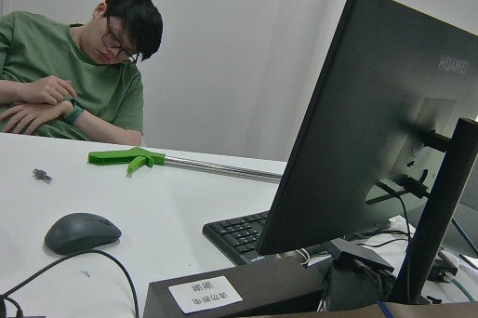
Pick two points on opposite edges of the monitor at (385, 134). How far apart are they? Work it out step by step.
True span ≈ 31.2 cm
Endpoints: (348, 233), (431, 17)
Apparent span = sqrt((431 - 348)^2 + (233 - 17)^2) = 231 px
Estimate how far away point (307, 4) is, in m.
2.000
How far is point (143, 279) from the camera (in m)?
0.624
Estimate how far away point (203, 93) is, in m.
2.352
